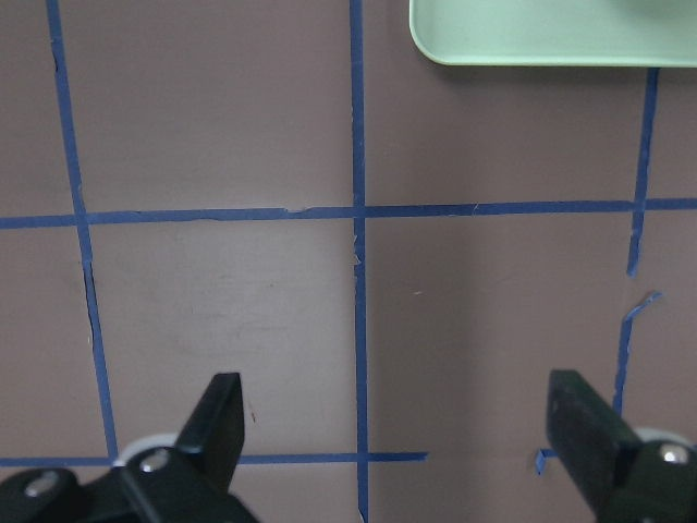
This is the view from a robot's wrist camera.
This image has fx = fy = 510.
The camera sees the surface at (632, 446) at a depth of 4.2 in.
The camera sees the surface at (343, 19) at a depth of 15.6 in.
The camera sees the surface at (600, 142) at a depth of 16.5 in.
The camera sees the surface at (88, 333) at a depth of 17.9 in.
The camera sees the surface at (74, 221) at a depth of 17.0 in.
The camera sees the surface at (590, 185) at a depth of 16.8 in.
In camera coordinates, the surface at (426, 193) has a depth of 16.9 in.
